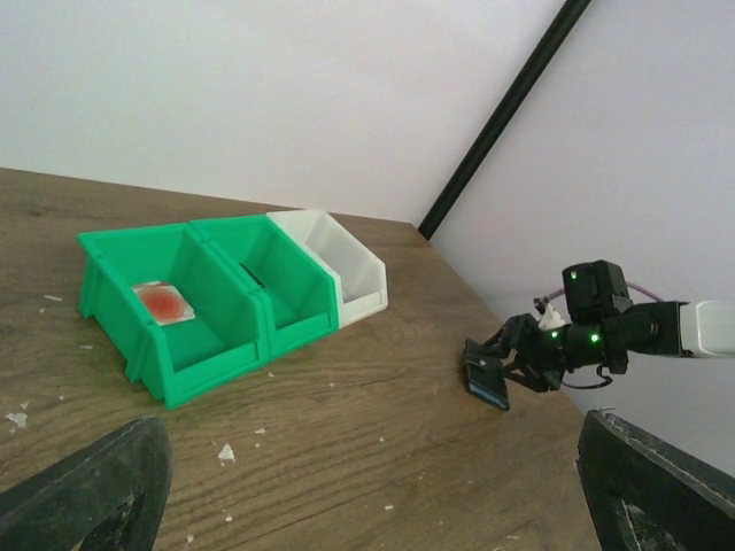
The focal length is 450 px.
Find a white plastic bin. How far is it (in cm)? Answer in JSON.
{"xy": [356, 269], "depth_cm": 68.1}
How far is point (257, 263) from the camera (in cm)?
62.3
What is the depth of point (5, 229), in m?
0.481
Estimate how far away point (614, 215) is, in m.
0.791
